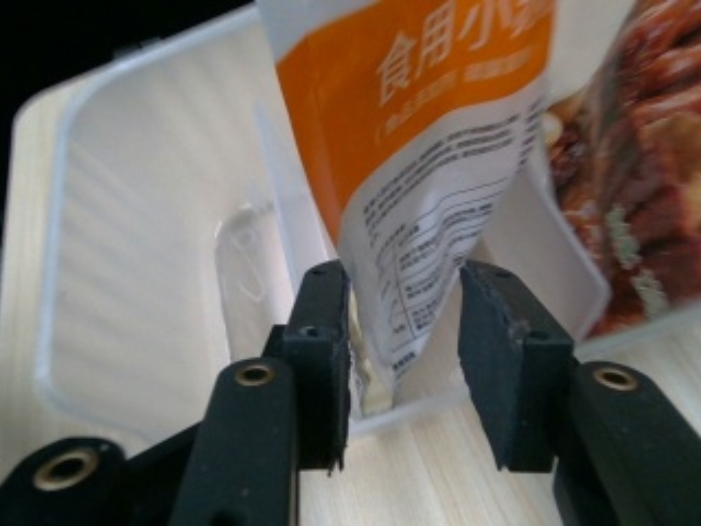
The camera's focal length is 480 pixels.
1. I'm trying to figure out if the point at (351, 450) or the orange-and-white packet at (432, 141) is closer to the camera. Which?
the orange-and-white packet at (432, 141)
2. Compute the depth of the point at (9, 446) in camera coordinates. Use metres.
~0.217m
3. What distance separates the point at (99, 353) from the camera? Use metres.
~0.142m
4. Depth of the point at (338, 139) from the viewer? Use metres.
~0.080m
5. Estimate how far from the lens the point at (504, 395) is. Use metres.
~0.077m
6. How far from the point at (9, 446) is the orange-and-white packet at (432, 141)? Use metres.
~0.236m
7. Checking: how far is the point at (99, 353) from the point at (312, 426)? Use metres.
~0.095m
